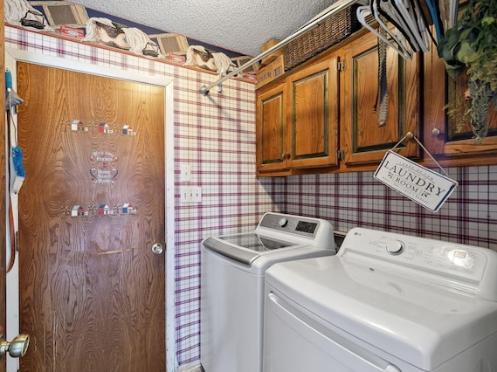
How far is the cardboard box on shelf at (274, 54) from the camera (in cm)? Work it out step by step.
Edges: (279, 39), (261, 65)
Actual span ≈ 23.8 cm
Apparent span = √((279 - 261)² + (65 - 39)²) = 32 px
Focal length ≈ 250 px
Distance from the camera = focal length · actual span / apparent span = 250 · 23.8 / 32 = 185.9 cm
